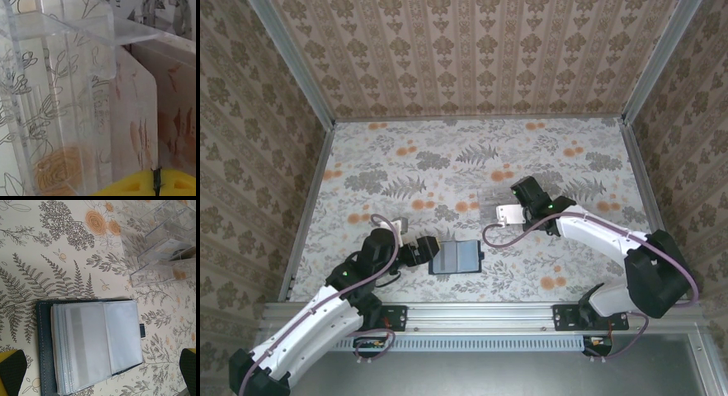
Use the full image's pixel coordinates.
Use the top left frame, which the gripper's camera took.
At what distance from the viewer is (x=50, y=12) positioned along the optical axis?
0.449 feet

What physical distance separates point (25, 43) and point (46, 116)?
3.9cm

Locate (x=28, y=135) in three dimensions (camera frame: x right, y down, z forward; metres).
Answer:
(-0.033, 0.018, 0.161)

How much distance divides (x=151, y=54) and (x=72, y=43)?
0.05m

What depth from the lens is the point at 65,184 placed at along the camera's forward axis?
0.19 m

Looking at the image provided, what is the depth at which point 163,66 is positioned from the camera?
0.10 meters

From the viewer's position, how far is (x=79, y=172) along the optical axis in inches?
7.37

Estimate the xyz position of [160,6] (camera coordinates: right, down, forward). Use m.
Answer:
(0.020, -0.030, 0.096)

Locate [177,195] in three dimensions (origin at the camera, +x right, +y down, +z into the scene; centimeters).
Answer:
(1.9, 2.3, 7.4)

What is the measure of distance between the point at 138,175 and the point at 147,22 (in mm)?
52

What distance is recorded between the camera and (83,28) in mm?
141

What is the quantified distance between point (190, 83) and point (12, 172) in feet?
0.36

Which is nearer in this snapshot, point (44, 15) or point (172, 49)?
point (172, 49)

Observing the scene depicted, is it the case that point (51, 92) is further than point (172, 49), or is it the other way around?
point (51, 92)

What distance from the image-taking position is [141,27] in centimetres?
10.6

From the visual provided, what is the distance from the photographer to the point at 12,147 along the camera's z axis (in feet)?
0.53

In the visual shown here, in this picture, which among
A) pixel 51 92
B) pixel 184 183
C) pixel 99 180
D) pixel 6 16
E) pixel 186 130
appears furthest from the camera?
pixel 99 180

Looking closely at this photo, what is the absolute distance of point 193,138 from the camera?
0.10 m

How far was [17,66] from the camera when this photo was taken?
0.468ft

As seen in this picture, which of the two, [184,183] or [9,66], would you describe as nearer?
[184,183]

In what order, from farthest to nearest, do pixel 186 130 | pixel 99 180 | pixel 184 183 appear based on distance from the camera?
pixel 99 180, pixel 186 130, pixel 184 183

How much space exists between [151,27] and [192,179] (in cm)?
5.1

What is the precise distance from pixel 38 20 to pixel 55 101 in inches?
1.67
